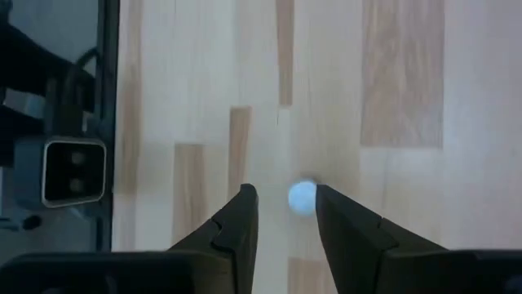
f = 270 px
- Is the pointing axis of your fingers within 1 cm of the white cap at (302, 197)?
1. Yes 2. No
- 2.
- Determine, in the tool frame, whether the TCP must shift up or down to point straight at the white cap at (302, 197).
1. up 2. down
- 2.
